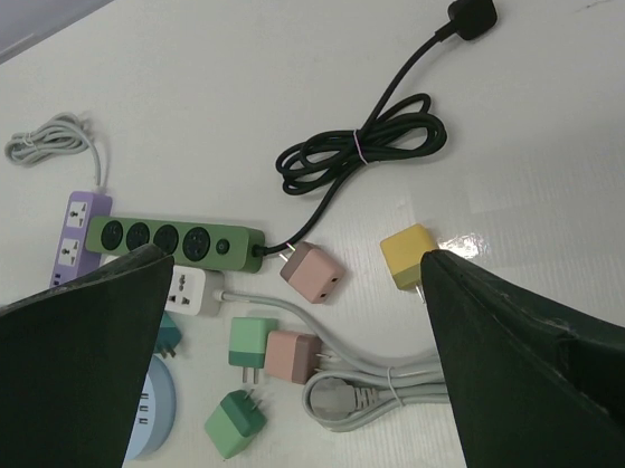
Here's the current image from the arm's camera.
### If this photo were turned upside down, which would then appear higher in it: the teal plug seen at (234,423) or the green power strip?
The teal plug.

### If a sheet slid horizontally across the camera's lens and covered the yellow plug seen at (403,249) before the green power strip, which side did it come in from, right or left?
Right.

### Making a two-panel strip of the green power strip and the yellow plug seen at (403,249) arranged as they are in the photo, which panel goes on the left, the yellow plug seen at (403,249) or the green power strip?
The green power strip.

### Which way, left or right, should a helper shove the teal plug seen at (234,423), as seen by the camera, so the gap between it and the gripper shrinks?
Right.

